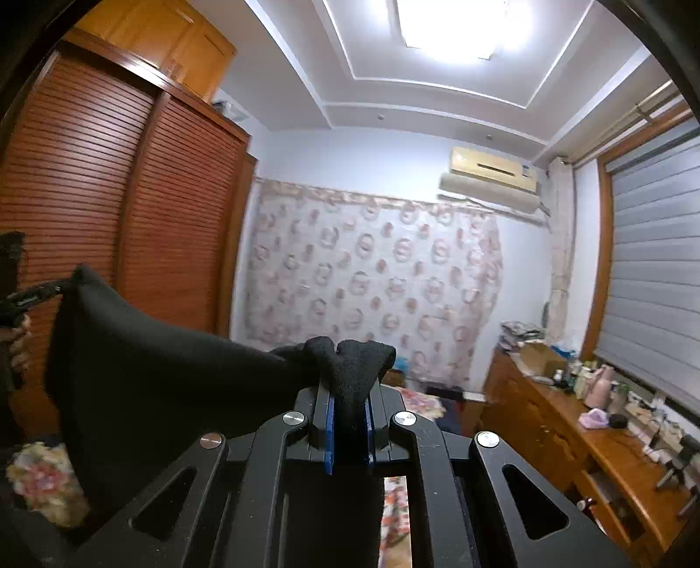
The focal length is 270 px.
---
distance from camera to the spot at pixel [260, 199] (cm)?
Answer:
233 cm.
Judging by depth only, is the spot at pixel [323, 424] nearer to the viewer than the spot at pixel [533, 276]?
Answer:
Yes
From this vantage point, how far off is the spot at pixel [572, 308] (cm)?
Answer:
About 146 cm from the camera.
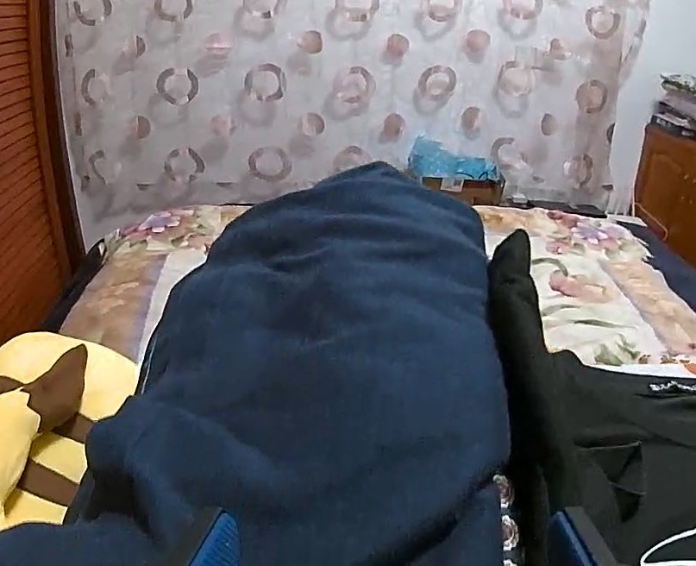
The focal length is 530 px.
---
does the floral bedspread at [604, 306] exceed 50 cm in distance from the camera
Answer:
Yes
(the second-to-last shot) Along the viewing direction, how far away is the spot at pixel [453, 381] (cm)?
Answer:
Maybe 207 cm.
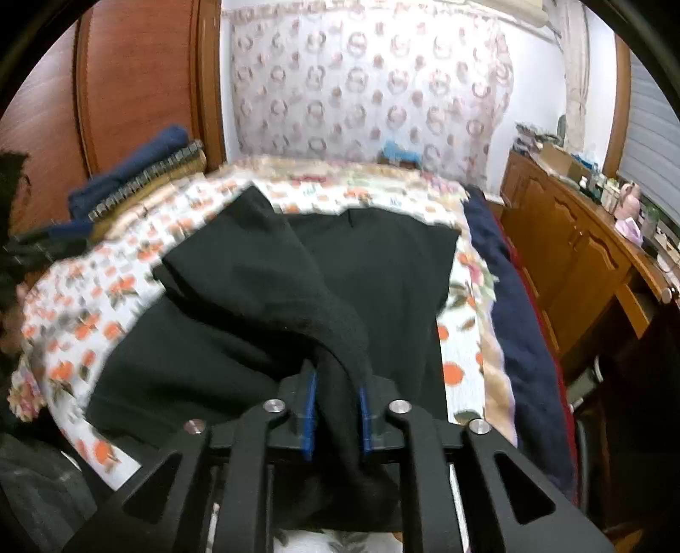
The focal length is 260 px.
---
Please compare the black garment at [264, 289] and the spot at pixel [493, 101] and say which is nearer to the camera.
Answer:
The closer one is the black garment at [264, 289].
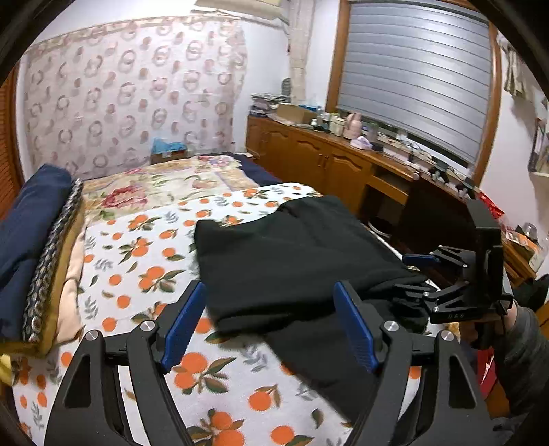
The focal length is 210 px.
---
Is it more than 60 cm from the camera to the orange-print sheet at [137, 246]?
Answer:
No
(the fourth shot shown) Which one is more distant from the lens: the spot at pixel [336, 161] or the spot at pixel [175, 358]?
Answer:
My answer is the spot at pixel [336, 161].
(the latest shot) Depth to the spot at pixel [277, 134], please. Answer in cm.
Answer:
I'd say 174 cm.
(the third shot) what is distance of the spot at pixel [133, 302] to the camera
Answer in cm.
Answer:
Depth: 24 cm.
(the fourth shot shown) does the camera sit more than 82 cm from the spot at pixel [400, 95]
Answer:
Yes
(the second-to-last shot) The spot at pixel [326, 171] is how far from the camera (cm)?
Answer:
About 123 cm from the camera.
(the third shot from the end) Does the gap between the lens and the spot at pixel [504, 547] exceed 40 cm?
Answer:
No
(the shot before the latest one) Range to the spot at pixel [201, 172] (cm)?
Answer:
Around 49 cm.
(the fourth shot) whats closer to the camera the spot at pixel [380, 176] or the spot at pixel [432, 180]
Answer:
The spot at pixel [432, 180] is closest.
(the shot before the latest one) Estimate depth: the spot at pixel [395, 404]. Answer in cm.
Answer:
It's roughly 8 cm from the lens.
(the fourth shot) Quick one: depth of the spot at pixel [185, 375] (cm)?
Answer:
Roughly 16 cm.
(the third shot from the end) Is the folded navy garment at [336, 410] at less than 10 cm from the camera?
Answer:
No
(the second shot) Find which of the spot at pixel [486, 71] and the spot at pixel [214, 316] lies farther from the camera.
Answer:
Probably the spot at pixel [486, 71].
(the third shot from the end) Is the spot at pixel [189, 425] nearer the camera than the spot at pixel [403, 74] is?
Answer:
Yes
